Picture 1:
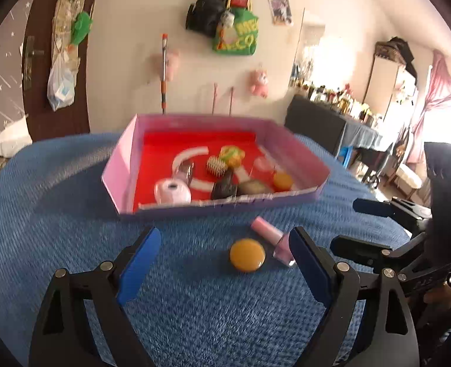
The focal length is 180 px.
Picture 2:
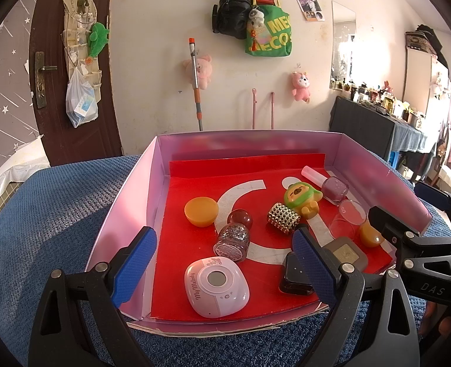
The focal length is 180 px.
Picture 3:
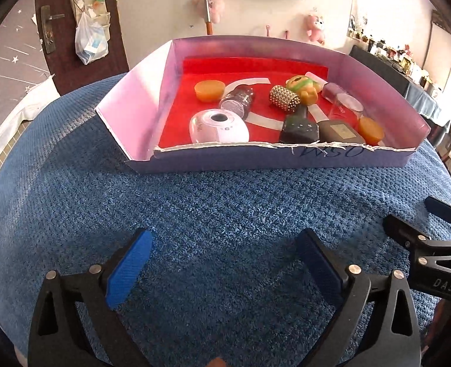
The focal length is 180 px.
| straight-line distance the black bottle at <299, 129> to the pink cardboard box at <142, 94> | 15 centimetres |
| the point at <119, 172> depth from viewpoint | 14 centimetres |
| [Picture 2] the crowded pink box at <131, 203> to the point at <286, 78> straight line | 140 centimetres |
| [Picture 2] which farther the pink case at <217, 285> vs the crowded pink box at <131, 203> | the crowded pink box |
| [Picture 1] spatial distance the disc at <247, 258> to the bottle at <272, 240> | 5 centimetres |
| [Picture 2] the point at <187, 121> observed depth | 128 centimetres |
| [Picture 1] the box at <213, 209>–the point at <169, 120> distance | 23 centimetres |
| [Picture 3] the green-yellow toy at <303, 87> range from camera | 18 centimetres |
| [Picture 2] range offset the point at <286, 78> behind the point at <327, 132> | 89 centimetres |
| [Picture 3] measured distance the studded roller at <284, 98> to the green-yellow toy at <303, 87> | 3 centimetres |
